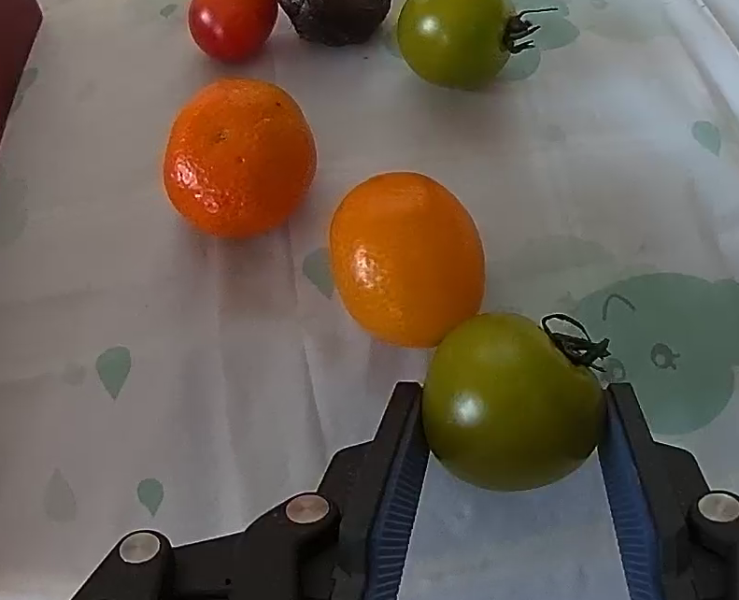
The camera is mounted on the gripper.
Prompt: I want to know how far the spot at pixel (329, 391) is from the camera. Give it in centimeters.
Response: 13.8 cm

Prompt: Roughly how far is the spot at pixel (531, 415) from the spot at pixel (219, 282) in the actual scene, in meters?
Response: 0.089 m

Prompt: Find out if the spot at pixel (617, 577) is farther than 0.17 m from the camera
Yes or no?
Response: no

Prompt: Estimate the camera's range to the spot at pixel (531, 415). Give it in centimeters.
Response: 9.9 cm

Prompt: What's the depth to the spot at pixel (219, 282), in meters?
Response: 0.151 m

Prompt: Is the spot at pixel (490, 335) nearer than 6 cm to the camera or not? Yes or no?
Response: no

